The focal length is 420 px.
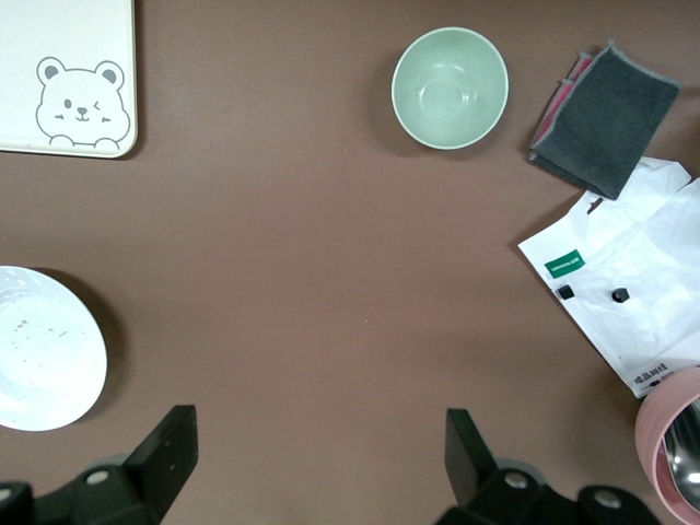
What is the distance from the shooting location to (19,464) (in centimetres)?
61.5

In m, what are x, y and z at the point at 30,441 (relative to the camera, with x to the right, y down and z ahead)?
(-0.467, 0.256, 0.607)

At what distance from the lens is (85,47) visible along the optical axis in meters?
0.49

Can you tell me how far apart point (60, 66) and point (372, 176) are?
15.55 inches

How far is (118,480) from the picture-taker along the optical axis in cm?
10.5

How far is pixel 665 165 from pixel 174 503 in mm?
796

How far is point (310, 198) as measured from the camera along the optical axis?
1.711 ft

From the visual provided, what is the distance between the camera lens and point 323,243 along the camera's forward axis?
532mm

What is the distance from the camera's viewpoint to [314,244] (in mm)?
533

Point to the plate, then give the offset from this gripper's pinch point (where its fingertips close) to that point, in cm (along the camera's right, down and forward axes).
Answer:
[45, 349], offset (-40.7, 5.6, 40.6)

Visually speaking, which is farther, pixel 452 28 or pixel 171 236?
pixel 171 236

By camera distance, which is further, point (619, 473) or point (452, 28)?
point (619, 473)

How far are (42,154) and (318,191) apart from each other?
35.1 centimetres

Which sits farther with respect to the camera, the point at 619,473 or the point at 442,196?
the point at 619,473

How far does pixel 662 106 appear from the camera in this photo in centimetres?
47.2

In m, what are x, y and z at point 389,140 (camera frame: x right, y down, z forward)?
(0.044, -0.147, 0.504)

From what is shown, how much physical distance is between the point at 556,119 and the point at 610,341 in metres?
0.29

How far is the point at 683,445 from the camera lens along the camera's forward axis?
50.4cm
